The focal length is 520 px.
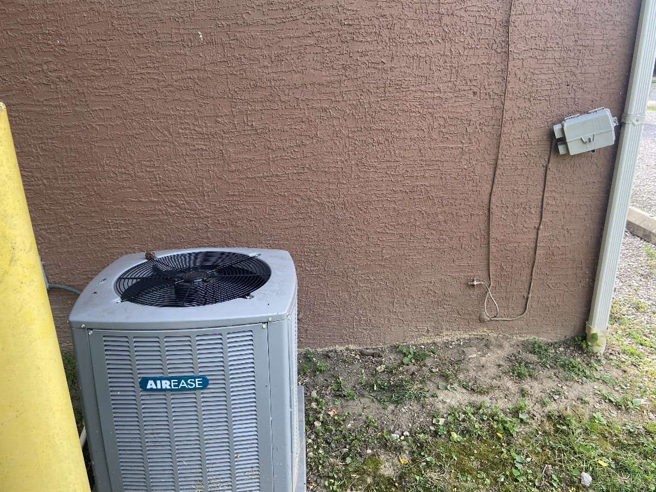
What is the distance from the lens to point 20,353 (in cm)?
133

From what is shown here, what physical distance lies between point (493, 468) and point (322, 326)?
1335mm

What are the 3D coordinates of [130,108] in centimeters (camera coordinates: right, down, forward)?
(-111, -77, 290)

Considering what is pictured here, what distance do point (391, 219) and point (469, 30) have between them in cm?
118

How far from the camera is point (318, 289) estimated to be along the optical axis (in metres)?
3.38

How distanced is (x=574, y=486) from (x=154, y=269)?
2262 millimetres

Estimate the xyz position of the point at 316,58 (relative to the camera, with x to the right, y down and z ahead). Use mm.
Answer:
(-63, -1062, 2943)

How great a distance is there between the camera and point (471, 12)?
2.97 m

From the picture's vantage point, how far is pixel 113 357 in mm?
1824

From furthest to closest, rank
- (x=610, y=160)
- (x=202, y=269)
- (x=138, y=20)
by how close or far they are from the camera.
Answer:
(x=610, y=160), (x=138, y=20), (x=202, y=269)

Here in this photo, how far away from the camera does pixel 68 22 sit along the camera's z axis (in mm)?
2735

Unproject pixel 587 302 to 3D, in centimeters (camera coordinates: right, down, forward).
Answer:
(179, 39, 362)

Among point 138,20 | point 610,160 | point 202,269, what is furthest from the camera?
point 610,160

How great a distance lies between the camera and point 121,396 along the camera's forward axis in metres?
1.88

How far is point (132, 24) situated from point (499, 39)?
2.06m

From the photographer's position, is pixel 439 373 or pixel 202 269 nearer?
pixel 202 269

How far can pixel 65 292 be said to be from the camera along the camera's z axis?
325 cm

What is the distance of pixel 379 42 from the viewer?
296 cm

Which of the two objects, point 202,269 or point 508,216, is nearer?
point 202,269

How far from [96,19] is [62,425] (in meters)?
2.19

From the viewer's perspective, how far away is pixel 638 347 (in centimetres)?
365

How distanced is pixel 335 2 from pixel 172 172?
4.36ft

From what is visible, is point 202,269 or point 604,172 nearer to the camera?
point 202,269
